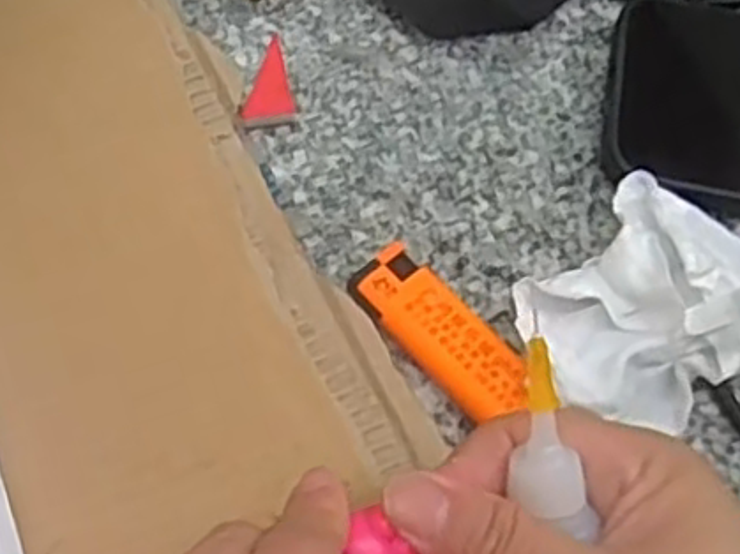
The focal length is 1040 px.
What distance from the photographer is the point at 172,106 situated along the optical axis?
35.9 cm

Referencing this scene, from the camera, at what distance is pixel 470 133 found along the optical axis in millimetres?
381

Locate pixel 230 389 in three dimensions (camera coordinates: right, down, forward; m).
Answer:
(-0.043, 0.034, 0.313)

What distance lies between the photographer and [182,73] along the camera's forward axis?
1.207ft

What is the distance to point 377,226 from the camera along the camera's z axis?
0.36 meters

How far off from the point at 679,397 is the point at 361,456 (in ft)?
0.32

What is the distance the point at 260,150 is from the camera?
0.37 meters

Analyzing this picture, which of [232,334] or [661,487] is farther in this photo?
[232,334]

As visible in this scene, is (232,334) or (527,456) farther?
(232,334)

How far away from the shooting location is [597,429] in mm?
258

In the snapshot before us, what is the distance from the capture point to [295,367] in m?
0.32

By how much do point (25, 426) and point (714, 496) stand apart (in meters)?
0.18

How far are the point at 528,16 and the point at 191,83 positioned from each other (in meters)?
0.13

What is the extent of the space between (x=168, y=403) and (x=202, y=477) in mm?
25

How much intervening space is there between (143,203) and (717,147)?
47.3cm

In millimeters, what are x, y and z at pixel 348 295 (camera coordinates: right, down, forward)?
(-8, 6, 336)

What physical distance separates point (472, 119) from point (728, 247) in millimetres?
98

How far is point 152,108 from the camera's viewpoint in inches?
14.06

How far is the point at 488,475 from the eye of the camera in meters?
0.26

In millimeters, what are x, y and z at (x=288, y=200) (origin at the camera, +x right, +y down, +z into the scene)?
(-29, -27, 359)
